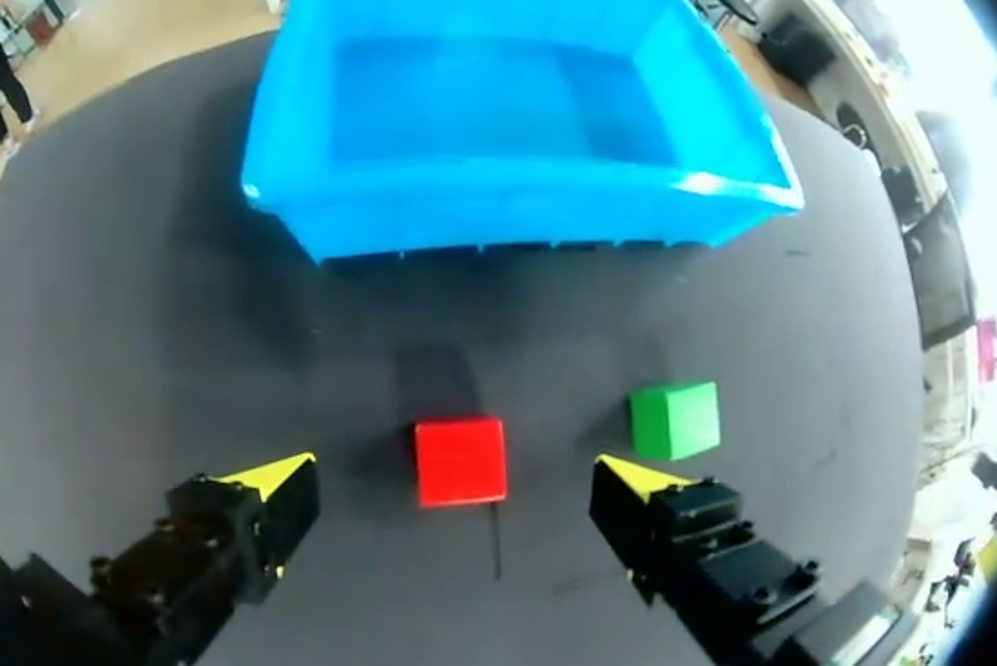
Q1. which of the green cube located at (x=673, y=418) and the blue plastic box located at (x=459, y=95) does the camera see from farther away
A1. the blue plastic box

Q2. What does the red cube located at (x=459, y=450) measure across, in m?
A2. 0.030 m

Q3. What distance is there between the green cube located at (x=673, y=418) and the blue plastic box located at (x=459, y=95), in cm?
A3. 19.0 cm

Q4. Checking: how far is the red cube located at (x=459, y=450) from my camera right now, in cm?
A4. 12.5 cm

